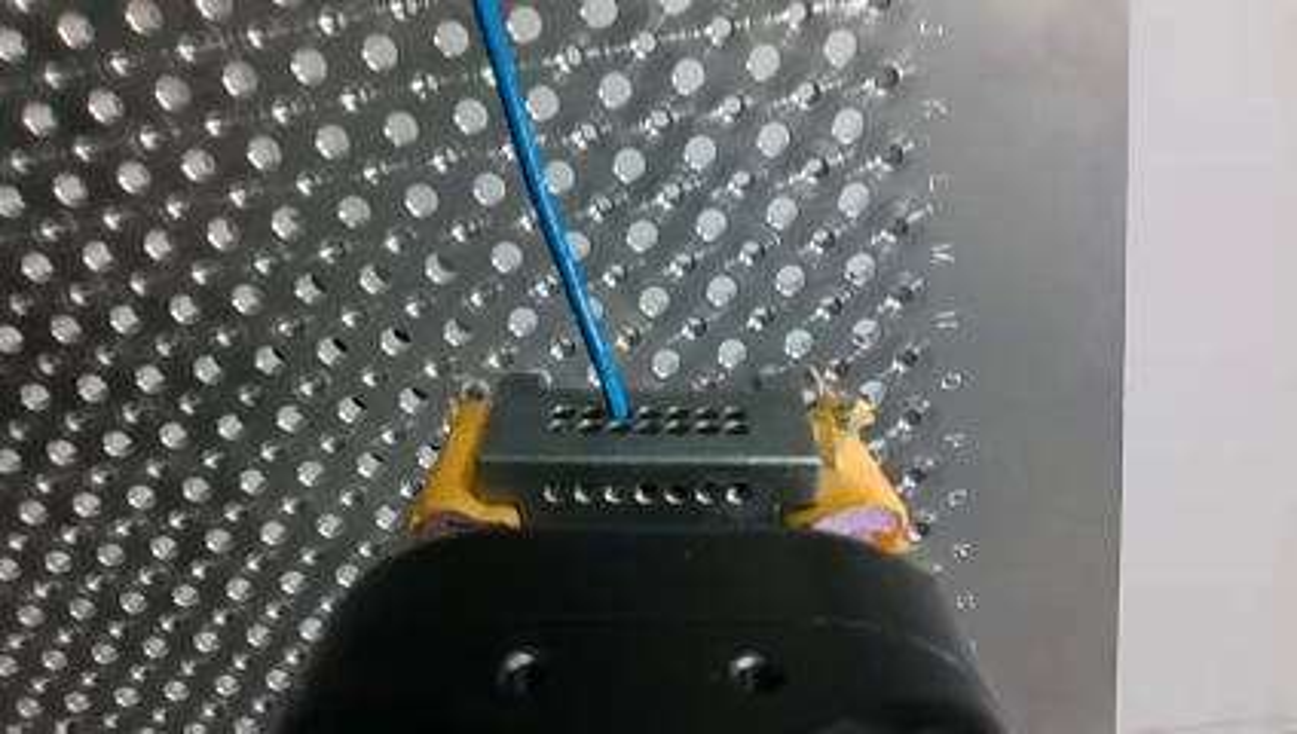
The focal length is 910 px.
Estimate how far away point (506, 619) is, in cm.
7.6
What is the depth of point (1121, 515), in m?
0.29
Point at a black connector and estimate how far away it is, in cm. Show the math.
Pixel: (643, 478)
Edges: (480, 447), (822, 467)
Size in the image = √((822 − 480)² + (467 − 447)²) = 343 px
Physical size ≈ 4.5 cm
Depth = focal length × physical size ÷ size in the image = 910 × 4.5 ÷ 343 = 11.9 cm
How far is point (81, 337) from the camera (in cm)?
28.5
